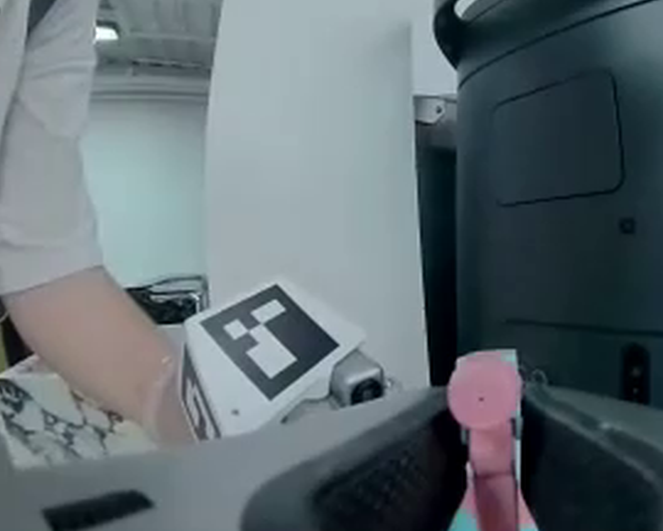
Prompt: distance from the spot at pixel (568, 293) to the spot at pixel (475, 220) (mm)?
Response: 161 mm

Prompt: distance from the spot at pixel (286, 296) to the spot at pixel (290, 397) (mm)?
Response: 60 mm

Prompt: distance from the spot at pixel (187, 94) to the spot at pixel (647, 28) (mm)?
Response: 4280 mm

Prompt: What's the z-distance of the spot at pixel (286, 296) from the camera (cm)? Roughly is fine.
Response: 22 cm

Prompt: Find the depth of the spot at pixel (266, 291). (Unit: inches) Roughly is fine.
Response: 9 in

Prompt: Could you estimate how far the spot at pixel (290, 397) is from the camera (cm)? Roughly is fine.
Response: 17 cm

